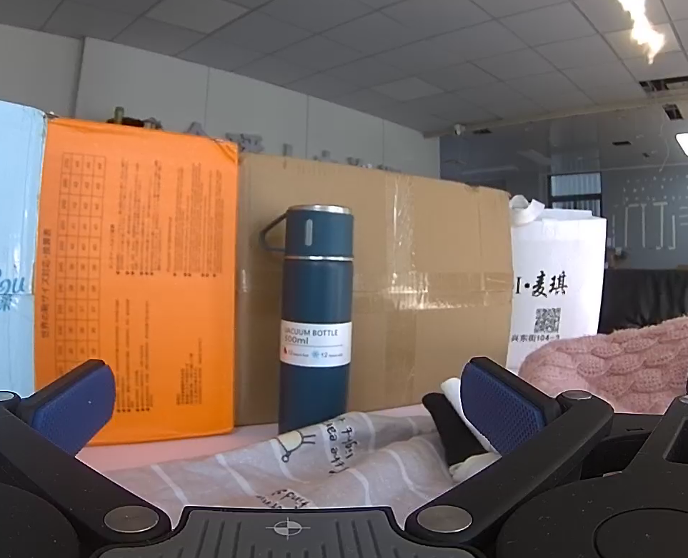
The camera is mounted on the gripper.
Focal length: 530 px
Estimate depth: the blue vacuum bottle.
0.48 m
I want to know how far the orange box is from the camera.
0.45 m
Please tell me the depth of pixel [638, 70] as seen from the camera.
3.95 m
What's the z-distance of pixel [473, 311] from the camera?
0.70 m
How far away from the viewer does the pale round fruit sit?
I don't see the pale round fruit anywhere in the frame.
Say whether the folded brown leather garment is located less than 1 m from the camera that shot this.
I can't tell, because I don't see any folded brown leather garment.
